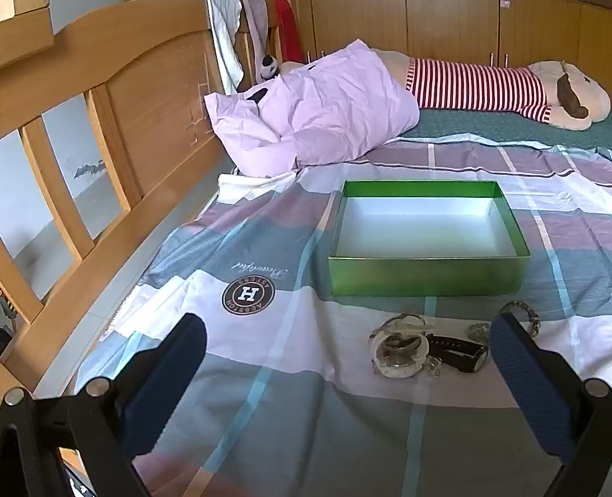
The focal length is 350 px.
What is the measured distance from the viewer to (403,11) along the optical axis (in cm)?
107.4

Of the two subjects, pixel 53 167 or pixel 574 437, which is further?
pixel 53 167

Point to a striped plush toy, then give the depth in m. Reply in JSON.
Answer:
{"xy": [504, 91], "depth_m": 0.959}

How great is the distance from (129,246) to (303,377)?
39.9 centimetres

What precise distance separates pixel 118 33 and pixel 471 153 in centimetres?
82.6

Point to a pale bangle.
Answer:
(398, 353)

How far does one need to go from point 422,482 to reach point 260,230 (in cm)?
48.0

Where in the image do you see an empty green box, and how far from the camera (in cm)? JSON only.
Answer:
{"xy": [428, 276], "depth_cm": 43.8}

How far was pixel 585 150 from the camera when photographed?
73.1cm

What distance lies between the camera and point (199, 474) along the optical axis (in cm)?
30.6

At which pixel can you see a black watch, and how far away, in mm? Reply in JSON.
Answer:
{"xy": [456, 353], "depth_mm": 362}

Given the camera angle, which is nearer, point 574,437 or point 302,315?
point 574,437

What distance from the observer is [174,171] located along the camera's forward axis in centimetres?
68.3

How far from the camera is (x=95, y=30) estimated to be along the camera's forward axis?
15.44 inches

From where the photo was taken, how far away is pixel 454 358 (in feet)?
1.180

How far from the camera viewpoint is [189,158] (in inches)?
28.65

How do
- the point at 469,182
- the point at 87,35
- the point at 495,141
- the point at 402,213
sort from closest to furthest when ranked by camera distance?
the point at 87,35
the point at 469,182
the point at 402,213
the point at 495,141

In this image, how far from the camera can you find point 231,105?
777 mm

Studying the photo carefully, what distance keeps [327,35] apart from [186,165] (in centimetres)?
90.7

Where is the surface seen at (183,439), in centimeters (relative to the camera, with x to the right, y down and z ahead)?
(-14.8, 22.4, 34.0)

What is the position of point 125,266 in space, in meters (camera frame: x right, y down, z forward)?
(-0.344, 0.041, 0.590)

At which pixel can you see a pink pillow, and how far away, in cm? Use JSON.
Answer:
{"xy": [319, 114], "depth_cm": 79.1}
